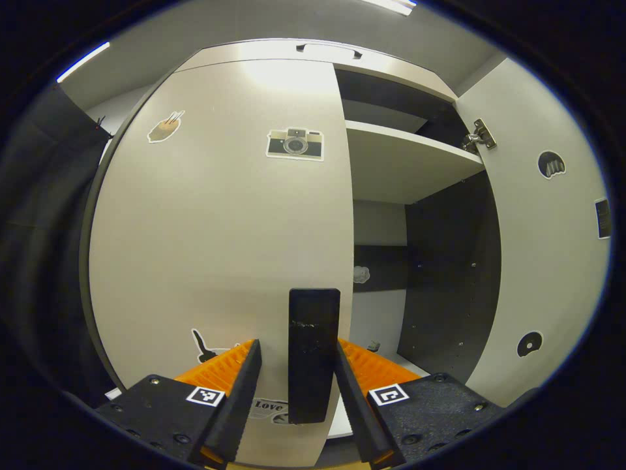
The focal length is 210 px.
3D dist the point at (144,348) to the shelf @ (402,163): 43 cm.
3D dist the point at (424,349) to the point at (211,390): 47 cm.
3D dist the point at (291,88) to the point at (321,338): 29 cm.
3D dist the point at (226,237) to the point at (451,316): 41 cm.
further back: the point at (451,316) or the point at (424,349): The point at (424,349).
distance from camera to the shelf @ (402,163): 29 cm.
larger camera distance the point at (226,237) or the point at (211,390): The point at (226,237).
